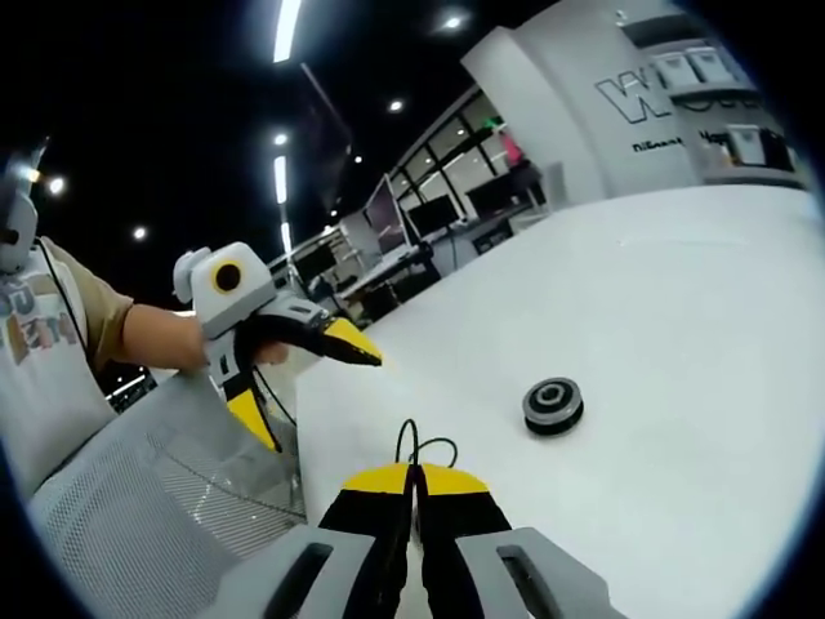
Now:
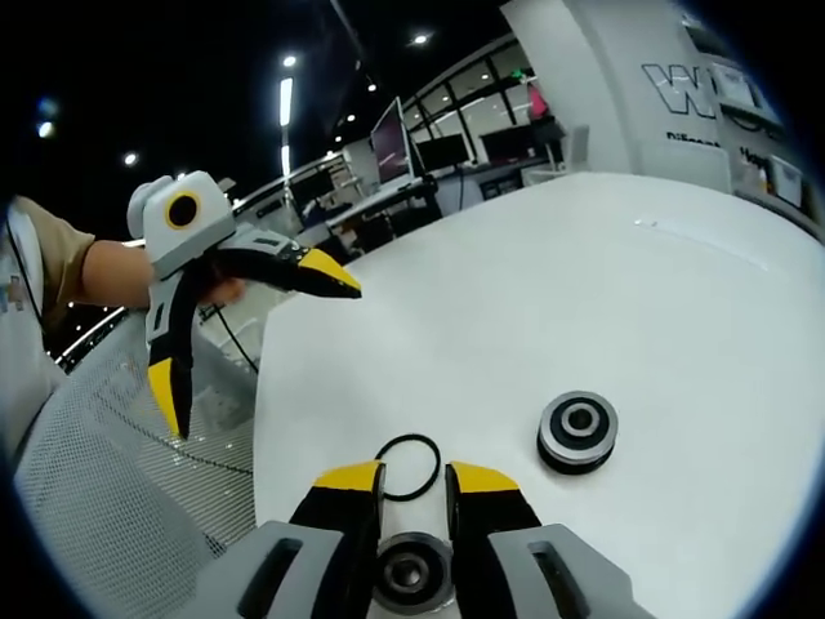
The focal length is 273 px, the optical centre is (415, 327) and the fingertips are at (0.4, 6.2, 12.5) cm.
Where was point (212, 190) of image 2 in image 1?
[252, 259]
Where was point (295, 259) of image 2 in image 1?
[323, 327]
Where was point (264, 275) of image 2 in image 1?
[299, 341]
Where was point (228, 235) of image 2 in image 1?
[269, 300]
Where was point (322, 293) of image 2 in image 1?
[348, 359]
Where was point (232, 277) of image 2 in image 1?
[275, 340]
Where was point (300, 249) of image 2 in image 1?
[328, 317]
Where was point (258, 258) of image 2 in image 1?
[291, 325]
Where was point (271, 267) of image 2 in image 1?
[302, 335]
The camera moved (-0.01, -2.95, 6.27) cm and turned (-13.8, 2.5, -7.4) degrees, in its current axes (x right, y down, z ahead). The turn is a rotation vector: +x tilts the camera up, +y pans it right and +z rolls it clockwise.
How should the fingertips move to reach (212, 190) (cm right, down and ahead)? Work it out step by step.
In image 1: (252, 259)
Lens distortion: too large to triangulate
Depth by eye ≈ 13.8 cm
Right of the camera ≈ -14.8 cm
Down from the camera ≈ -10.0 cm
From the fingertips = (right, down, depth) − fingertips = (-14.8, -10.0, 13.8) − (0.4, 6.2, 12.5) = (-15.2, -16.2, 1.3) cm
Between the fingers? no
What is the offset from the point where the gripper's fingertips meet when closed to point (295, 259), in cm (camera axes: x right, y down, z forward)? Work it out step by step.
In image 1: (323, 327)
Lens distortion: too large to triangulate
Depth by eye ≈ 16.4 cm
Right of the camera ≈ -7.9 cm
Down from the camera ≈ -4.5 cm
From the fingertips = (right, down, depth) − fingertips = (-7.9, -4.5, 16.4) − (0.4, 6.2, 12.5) = (-8.3, -10.7, 3.9) cm
Between the fingers? no
